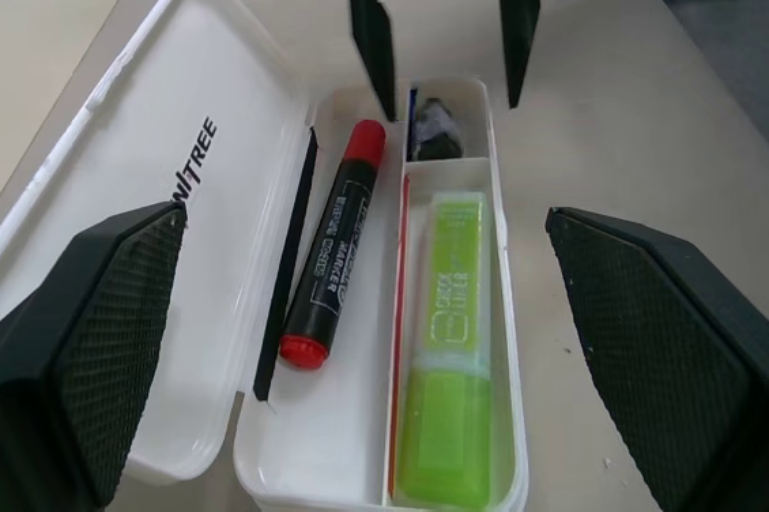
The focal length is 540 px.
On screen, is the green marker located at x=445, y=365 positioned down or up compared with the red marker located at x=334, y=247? Down.
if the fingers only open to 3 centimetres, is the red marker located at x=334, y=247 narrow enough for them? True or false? True.
